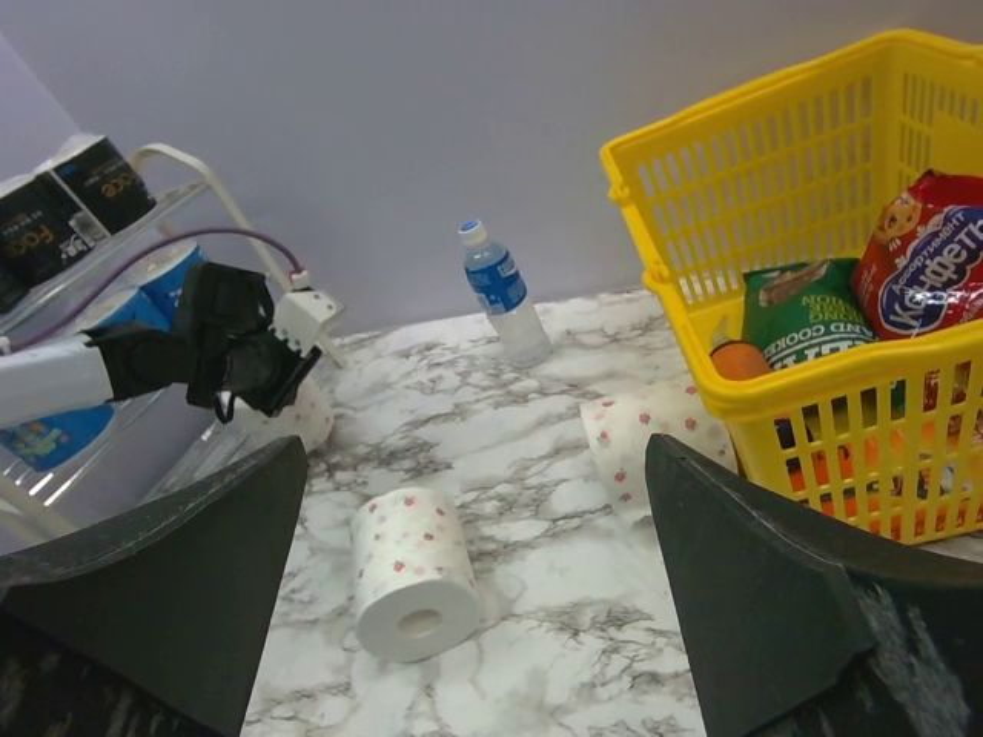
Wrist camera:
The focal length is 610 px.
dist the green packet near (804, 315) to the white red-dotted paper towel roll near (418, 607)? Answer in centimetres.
44.6 centimetres or so.
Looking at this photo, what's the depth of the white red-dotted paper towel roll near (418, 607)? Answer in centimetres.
Approximately 50.7 centimetres.
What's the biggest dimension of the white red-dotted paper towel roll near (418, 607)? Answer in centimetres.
Roughly 15.1 centimetres at its longest.
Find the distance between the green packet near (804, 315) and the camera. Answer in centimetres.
The camera is 57.5 centimetres from the green packet near (804, 315).
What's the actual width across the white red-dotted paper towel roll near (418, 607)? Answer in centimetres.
Around 9.9 centimetres across.
